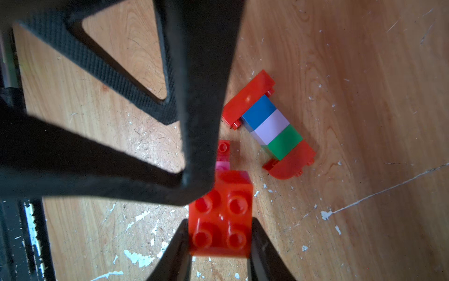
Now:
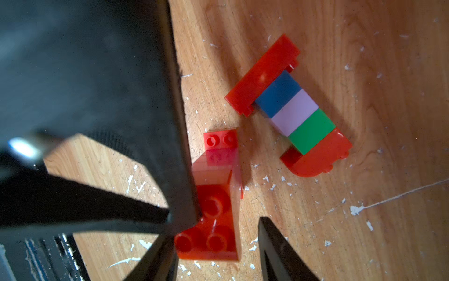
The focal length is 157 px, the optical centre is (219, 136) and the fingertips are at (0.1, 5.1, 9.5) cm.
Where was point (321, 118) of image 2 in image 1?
[292, 132]
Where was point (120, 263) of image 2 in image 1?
[98, 279]
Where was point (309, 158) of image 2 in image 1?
[284, 163]
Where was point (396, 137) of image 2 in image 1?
[350, 152]
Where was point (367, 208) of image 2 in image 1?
[334, 213]
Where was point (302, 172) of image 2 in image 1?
[279, 175]
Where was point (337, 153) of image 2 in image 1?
[305, 159]
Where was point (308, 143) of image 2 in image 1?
[283, 150]
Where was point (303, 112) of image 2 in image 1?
[279, 126]
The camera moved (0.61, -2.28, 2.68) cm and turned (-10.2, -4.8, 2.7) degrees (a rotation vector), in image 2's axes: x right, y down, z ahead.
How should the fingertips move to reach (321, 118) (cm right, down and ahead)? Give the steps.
Same point in image 1: (292, 132)
Lens distortion: small, but non-square pixels can throw off triangulation
Estimated depth: about 12.2 cm
Right of the camera = (x - centre x) * depth / focal length = (321 - 219) * 12.2 / 157 = 7.9 cm
Down from the camera = (y - centre y) * depth / focal length = (118 - 136) * 12.2 / 157 = -1.4 cm
From the fingertips = (right, down, depth) - fingertips = (7.9, -1.4, 12.2) - (0.1, 5.1, 9.5) = (7.8, -6.5, 2.7) cm
Would the fingertips close on that exact spot? no
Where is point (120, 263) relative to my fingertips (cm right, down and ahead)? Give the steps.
Same point in image 1: (98, 279)
Lens distortion: small
With the camera's turn undone = (98, 279) rotated by (10.2, 4.8, -2.7) degrees = (136, 233)
Shift in y = 233 - 263 = -30 px
Pixels from centre = 233 - 136 = 97 px
Depth = (focal length * move down - pixels from centre * move ahead) / shift = (157 * (-2.28) - 97 * 2.68) / (-30) = (-357.96 - 259.96) / (-30) = -617.92 / (-30) = 20.6 cm
Right of the camera: about -13.1 cm
Down from the camera: about 15.5 cm
From the fingertips = (right, down, depth) - fingertips = (-13.1, 15.5, 20.6) - (0.1, 5.1, 9.5) = (-13.2, 10.4, 11.1) cm
Would the fingertips close on that exact spot? no
